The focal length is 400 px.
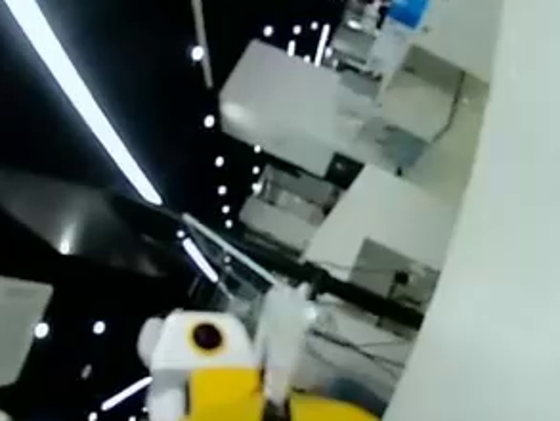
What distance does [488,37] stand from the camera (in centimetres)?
236.5

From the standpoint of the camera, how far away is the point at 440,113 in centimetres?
354.3

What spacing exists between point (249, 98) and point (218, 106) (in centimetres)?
48.2

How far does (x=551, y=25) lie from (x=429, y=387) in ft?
1.878

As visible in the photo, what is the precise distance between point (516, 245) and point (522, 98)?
10.64 inches

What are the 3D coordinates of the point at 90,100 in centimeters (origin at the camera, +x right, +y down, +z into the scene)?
(-127.0, -74.6, 241.4)

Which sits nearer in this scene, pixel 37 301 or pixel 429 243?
pixel 429 243

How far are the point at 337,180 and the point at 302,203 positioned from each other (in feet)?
1.854

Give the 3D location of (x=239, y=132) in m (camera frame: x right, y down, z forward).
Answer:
(-0.516, -1.000, 5.086)

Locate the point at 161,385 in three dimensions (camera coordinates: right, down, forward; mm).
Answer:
(-76, 112, 232)

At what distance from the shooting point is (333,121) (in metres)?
4.579

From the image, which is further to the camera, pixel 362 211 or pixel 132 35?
pixel 132 35

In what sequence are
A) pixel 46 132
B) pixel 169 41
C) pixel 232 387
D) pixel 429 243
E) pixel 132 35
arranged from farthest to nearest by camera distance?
pixel 169 41 > pixel 132 35 > pixel 46 132 > pixel 429 243 > pixel 232 387

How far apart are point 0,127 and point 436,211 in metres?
2.802

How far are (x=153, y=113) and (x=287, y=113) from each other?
1.566 meters

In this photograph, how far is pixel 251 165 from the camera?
5.376 m

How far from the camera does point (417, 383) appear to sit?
1.567ft

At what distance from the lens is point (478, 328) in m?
0.403

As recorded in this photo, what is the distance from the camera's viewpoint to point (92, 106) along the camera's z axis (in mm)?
2484

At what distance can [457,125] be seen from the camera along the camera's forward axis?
329.7 cm

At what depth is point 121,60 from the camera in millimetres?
3078

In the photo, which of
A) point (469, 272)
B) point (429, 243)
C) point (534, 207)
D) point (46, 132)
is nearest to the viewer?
point (534, 207)
